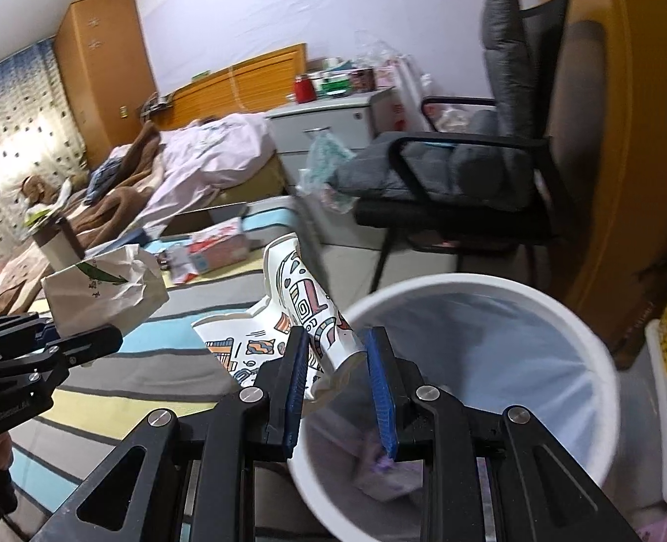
In this image, the depth of the point at <516, 331> is roughly 9.2 inches.
In this image, the depth of the point at <316, 30> is roughly 41.8 inches.
In this image, the depth of the point at <291, 354> is roughly 3.8 inches.
In this image, the depth of the point at <226, 148> is roughly 38.6 inches.
In this image, the depth of the point at <290, 137> is roughly 37.7 inches.
In this image, the depth of the point at <337, 241> is roughly 46.8 inches.
From the lens, the point at <394, 249> is about 44.0 inches away.
